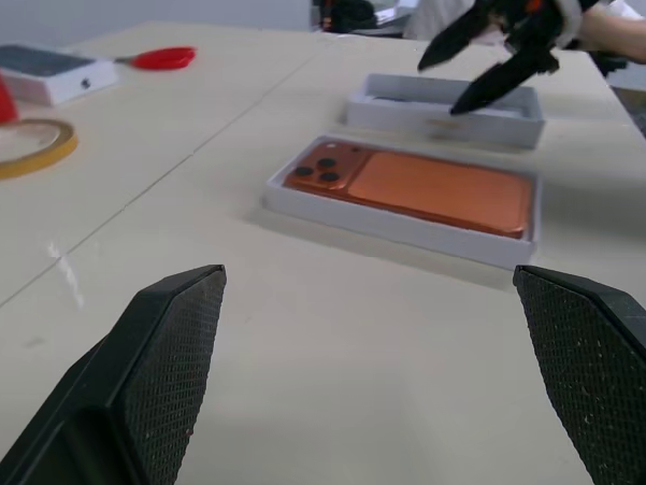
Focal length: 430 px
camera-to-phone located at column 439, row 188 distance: 28.5 cm
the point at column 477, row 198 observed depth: 27.5 cm
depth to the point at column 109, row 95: 50.3 cm
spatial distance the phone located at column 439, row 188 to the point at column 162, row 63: 46.2 cm
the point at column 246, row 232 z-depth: 27.9 cm
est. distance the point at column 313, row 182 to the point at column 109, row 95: 35.3 cm
